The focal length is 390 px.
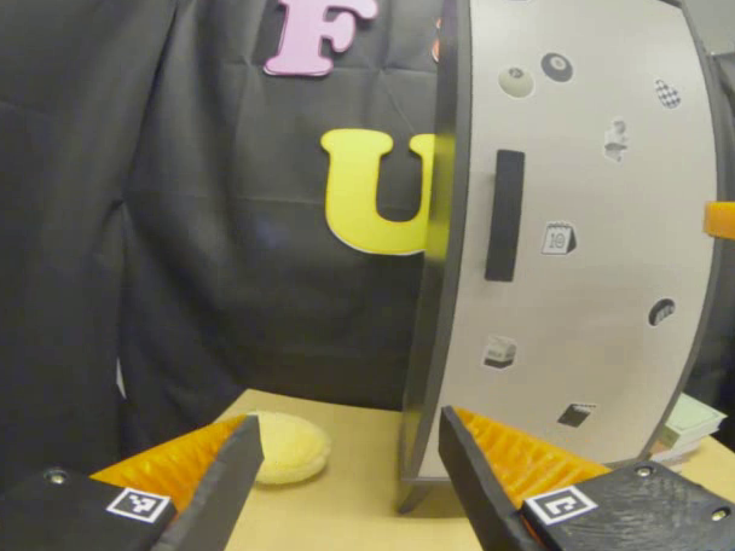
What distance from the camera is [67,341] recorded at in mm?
702

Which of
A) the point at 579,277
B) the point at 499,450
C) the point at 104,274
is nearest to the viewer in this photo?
the point at 499,450

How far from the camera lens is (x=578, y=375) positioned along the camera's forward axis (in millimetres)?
412

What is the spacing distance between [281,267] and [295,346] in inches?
8.83

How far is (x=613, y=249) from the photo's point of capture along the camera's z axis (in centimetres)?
38.5

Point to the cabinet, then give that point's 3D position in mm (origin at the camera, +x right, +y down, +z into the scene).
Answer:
[584,207], at (246, -80, 381)

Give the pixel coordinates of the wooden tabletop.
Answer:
(329,545)

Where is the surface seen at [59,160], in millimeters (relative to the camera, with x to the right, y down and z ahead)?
(-694, -268, 627)

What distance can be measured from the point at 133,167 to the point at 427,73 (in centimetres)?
84.5

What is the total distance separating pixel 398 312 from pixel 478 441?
77.2 centimetres

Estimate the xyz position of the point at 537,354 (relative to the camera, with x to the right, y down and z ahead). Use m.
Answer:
(0.196, 0.109, 0.412)

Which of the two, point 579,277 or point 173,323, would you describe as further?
point 173,323

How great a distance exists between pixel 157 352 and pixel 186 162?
598mm

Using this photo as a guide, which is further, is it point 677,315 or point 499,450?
point 677,315

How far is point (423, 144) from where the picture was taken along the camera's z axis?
850 millimetres

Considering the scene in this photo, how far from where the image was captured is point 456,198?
406 mm

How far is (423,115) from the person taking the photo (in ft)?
2.827

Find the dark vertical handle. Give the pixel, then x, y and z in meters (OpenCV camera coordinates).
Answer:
[504,215], at (0.148, -0.070, 0.392)

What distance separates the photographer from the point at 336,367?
93.1cm

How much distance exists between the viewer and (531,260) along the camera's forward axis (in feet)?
1.291
